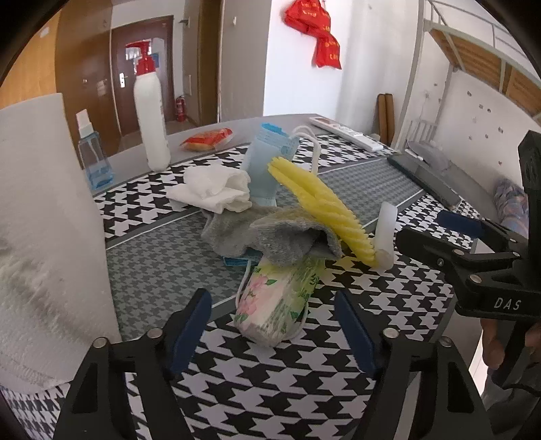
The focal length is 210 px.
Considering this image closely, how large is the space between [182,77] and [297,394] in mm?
3904

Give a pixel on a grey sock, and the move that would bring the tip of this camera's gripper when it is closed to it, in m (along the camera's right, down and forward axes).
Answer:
[271,233], offset (0.000, -0.036, -0.019)

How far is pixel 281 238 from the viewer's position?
0.370ft

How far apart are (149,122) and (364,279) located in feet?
0.994

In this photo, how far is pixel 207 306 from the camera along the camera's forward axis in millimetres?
101

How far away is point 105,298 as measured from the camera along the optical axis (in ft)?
0.367

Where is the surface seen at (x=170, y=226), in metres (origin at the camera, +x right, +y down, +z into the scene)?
(-0.100, -0.009, 0.189)

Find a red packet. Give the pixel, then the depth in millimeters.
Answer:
(206, 138), 297 millimeters

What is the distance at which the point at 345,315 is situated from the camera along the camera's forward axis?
9.2 cm

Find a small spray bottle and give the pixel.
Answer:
[93,155]

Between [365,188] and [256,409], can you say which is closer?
[256,409]

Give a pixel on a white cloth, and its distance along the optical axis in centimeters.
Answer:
(213, 190), 16.1 centimeters

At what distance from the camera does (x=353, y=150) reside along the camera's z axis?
1.178 feet

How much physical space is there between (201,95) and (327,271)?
9.015 ft

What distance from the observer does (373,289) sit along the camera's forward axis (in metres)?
0.154

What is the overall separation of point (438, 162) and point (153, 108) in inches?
64.71

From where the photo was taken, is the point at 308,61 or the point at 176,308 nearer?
the point at 176,308

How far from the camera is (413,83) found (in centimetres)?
78.3

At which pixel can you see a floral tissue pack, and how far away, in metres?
(280,297), 0.114 metres

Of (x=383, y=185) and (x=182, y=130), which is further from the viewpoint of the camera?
(x=182, y=130)

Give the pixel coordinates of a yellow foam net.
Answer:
(321, 206)

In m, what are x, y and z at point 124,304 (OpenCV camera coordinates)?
(-0.117, 0.054, 0.128)

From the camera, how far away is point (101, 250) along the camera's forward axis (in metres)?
0.146
